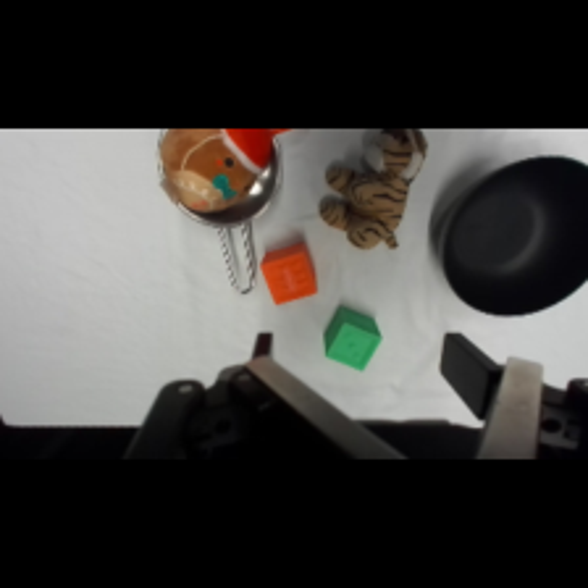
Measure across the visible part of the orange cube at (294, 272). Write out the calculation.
True size ≈ 5.7 cm
Edges: (267, 280), (313, 268)
Size in pixels = sqrt((313 - 267)^2 + (280 - 268)^2) = 48 px
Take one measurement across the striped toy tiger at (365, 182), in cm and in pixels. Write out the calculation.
True size ≈ 9.8 cm
Edges: (326, 171), (409, 196)
Size in pixels = sqrt((409 - 326)^2 + (196 - 171)^2) = 87 px
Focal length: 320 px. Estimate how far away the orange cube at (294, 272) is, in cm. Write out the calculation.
Distance from the camera = focal length * true size / size in pixels = 320 * 5.7 / 48 = 38.0 cm
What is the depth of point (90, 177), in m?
0.396
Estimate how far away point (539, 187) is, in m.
0.368
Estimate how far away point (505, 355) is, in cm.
46.3
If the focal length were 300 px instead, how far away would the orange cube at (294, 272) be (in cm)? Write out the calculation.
Distance from the camera = focal length * true size / size in pixels = 300 * 5.7 / 48 = 35.6 cm
